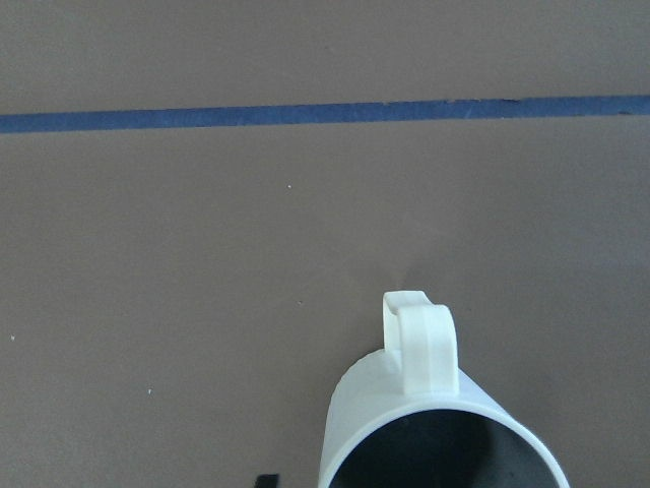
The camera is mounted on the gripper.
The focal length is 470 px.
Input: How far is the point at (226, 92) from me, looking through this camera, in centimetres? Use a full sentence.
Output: The distance from the camera to the point at (226, 92) is 24.8 centimetres.
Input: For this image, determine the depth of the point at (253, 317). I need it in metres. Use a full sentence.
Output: Looking through the camera, the point at (253, 317) is about 0.248 metres away.
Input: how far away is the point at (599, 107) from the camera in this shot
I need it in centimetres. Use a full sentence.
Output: Seen from the camera, the point at (599, 107) lies at a depth of 24.1 centimetres.
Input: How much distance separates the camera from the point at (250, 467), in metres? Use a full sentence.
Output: The range from the camera to the point at (250, 467) is 0.248 metres.
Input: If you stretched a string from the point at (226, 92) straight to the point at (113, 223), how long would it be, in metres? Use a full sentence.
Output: The 3D distance between the point at (226, 92) and the point at (113, 223) comes to 0.092 metres.
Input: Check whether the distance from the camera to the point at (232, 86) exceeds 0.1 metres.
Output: yes
